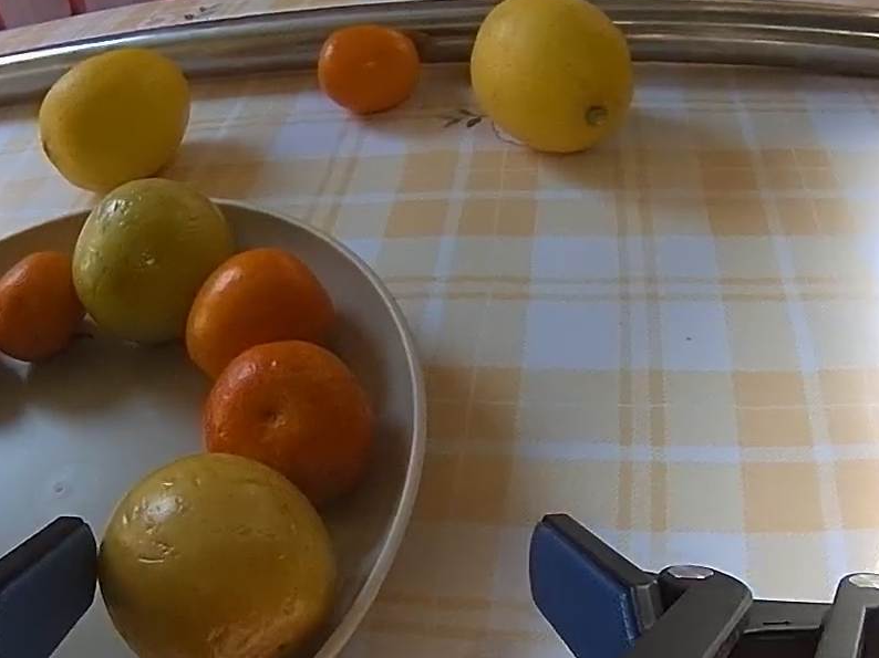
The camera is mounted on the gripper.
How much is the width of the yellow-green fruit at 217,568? Around 1.7 in, I'd say.
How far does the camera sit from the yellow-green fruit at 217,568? It's roughly 5.5 in from the lens.
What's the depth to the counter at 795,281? Estimated at 8.3 in.
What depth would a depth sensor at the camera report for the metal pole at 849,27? It's roughly 10.3 in from the lens.
